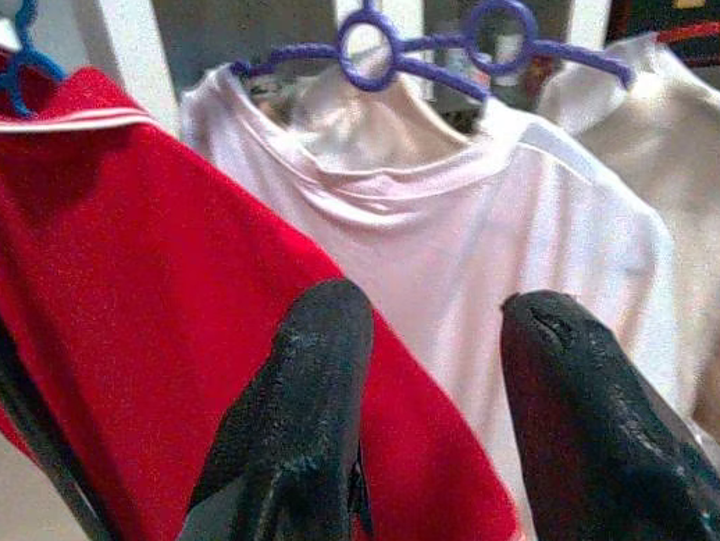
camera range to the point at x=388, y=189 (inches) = 12.9
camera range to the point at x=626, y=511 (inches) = 2.4
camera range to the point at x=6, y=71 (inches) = 11.7
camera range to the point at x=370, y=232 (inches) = 13.7
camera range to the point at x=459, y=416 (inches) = 10.0
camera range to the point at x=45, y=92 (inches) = 12.0
